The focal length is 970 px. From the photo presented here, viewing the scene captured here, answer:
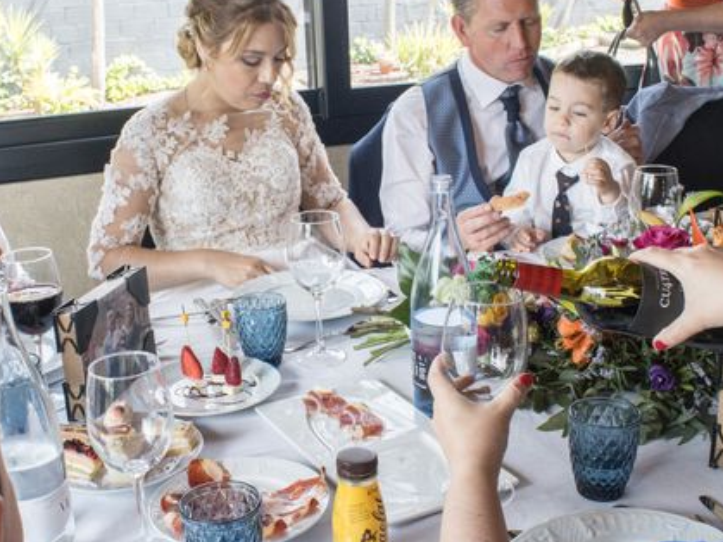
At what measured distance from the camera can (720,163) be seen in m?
3.27

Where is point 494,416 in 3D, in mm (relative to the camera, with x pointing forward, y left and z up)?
(1041, -140, -154)

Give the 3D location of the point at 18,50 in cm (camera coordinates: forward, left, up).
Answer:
(333, 119, 76)

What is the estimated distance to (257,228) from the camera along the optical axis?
2704 mm

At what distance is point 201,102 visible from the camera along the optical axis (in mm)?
2630

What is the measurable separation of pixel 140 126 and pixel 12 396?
4.67 ft

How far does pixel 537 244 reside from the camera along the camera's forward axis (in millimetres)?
2319

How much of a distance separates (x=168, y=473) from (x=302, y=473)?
189 mm

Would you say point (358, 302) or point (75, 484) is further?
point (358, 302)

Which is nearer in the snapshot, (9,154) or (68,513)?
(68,513)

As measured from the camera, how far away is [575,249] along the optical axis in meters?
1.57

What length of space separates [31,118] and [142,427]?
2.53 m

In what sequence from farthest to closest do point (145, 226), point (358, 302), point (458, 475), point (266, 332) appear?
point (145, 226) → point (358, 302) → point (266, 332) → point (458, 475)

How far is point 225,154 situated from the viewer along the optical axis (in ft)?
8.66

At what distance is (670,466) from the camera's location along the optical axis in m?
1.29

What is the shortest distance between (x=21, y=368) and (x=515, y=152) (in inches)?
74.0

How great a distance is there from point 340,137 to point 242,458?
265 centimetres

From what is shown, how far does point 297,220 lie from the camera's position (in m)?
1.75

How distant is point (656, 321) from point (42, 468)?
80 cm

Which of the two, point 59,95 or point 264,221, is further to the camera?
point 59,95

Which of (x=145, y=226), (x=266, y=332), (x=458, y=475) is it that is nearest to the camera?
(x=458, y=475)

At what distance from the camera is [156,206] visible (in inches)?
103

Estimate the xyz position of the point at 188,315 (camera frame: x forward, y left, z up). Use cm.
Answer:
(184, 33, -8)
